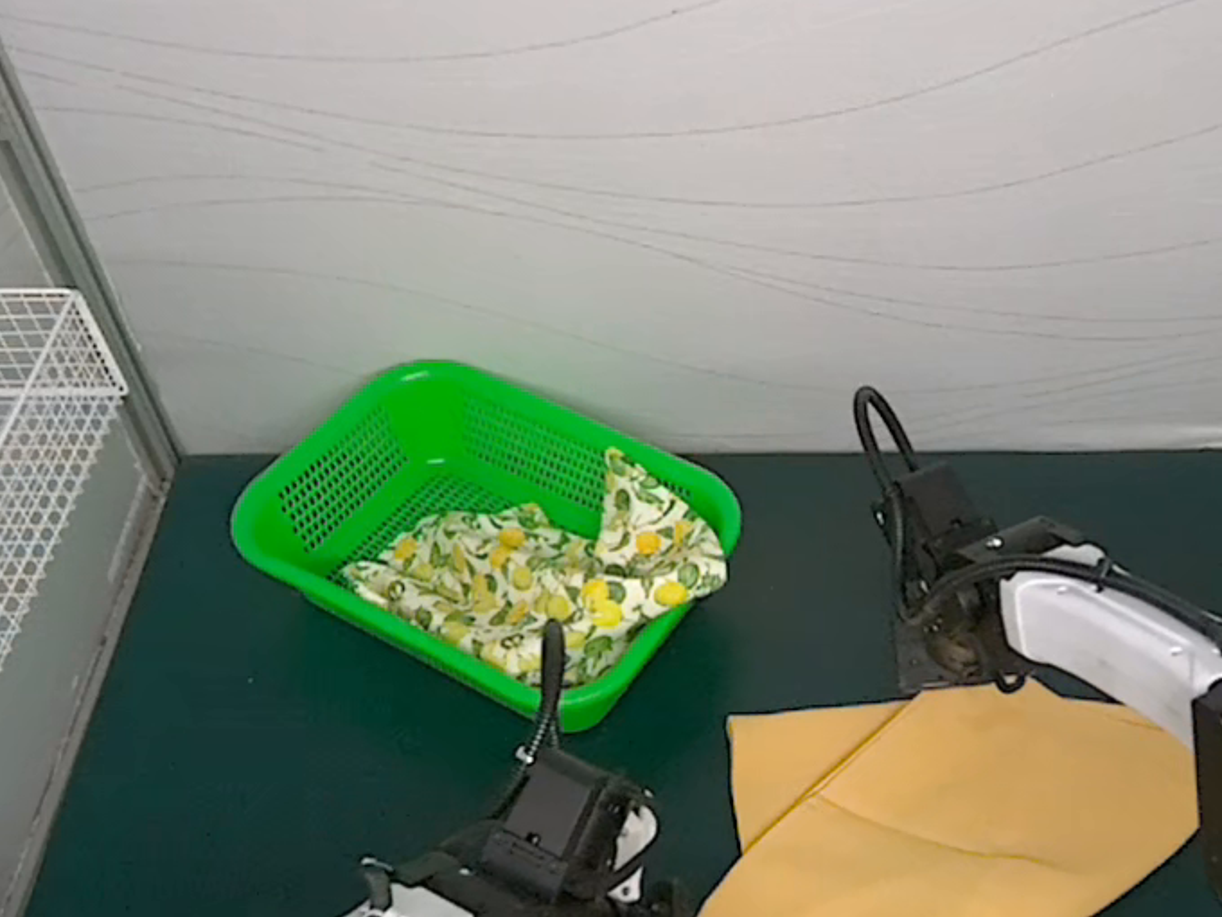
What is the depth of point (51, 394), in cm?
74.2
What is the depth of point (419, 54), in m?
0.96
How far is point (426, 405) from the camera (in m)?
1.17
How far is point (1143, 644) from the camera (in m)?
0.68
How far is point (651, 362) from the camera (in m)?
1.20
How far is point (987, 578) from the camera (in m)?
0.77
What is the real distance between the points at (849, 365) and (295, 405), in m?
0.51
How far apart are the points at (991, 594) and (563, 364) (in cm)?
56.9
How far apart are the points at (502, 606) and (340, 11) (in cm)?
44.9
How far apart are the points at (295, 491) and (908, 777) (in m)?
0.56
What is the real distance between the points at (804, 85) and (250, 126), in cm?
42.5
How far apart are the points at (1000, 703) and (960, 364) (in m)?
0.35
